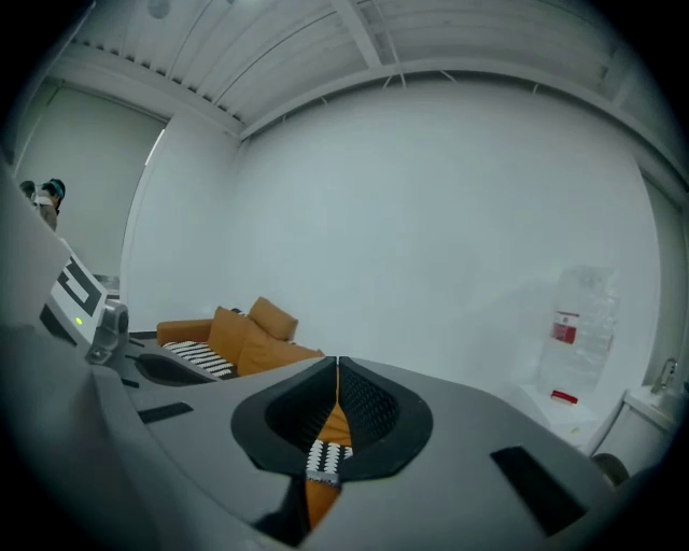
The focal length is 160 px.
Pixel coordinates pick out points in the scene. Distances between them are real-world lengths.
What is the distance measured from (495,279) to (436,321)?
296 millimetres

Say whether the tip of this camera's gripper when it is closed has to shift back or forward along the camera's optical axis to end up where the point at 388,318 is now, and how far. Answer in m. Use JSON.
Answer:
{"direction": "forward", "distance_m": 0.593}

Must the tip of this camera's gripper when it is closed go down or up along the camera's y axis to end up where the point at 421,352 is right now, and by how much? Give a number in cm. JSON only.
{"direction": "down", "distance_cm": 27.8}

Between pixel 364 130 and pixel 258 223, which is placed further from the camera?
pixel 258 223

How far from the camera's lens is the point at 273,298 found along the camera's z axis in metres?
1.04

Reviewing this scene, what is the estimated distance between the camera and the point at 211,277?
4.238 feet

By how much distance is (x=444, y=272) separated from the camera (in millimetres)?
608

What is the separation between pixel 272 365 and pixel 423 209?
1.05 metres

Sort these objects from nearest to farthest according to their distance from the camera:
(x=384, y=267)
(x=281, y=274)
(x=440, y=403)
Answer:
(x=440, y=403)
(x=384, y=267)
(x=281, y=274)

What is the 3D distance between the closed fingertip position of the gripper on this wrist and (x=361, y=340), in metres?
0.69

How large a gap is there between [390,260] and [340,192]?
496mm

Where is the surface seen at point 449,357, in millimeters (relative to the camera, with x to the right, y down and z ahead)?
(431, 343, 558)

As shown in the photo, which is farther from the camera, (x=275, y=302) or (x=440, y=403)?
(x=275, y=302)

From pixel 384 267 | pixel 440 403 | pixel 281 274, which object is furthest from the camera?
pixel 281 274

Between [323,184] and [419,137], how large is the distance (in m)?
0.63

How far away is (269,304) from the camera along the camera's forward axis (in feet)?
3.36

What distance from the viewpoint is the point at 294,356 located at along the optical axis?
2.407 feet

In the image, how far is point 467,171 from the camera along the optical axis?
0.58m

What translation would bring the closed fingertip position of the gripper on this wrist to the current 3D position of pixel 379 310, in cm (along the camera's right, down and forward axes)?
(16.7, 11.2, 61.4)

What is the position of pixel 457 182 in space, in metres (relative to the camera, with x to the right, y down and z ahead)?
(0.515, -0.420, 0.601)

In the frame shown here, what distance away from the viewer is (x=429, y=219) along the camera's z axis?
0.65 meters

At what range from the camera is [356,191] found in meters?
0.83

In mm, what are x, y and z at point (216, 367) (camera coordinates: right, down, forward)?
(-805, 592, 794)

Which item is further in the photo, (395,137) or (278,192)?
(278,192)

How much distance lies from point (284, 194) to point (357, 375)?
127.8 cm

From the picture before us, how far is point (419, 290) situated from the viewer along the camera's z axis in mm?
649

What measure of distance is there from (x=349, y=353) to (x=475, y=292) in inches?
24.80
